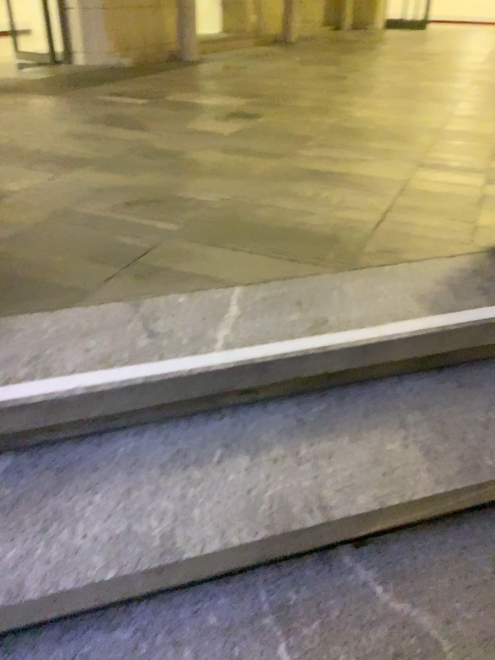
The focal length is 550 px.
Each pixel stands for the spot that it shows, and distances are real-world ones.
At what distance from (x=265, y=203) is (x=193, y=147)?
939 millimetres

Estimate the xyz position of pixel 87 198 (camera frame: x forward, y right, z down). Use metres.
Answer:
(2.12, -0.61, -0.48)

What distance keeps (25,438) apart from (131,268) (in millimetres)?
598

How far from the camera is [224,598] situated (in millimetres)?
1068

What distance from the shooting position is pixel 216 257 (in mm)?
1683

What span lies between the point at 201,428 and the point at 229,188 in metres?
1.28

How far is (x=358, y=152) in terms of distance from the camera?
111 inches

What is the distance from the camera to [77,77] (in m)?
4.94

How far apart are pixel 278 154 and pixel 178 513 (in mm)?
2097

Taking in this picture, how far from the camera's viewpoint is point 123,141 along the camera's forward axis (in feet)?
9.56

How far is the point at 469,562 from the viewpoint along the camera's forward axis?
3.76ft

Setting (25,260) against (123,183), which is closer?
(25,260)

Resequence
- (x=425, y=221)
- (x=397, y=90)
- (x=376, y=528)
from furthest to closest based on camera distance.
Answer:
1. (x=397, y=90)
2. (x=425, y=221)
3. (x=376, y=528)

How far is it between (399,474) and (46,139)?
2.63 meters

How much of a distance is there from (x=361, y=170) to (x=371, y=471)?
1736mm

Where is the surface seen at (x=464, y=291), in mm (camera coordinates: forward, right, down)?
(1506, 594, -86)

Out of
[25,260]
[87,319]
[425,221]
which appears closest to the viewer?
[87,319]

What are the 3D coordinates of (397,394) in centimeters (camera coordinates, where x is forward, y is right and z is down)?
(137, 37, 18)

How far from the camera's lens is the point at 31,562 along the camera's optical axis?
96 cm

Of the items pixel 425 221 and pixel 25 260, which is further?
pixel 425 221

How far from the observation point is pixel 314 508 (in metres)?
1.07

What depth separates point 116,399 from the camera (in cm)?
116

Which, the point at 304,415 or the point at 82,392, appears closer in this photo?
the point at 82,392
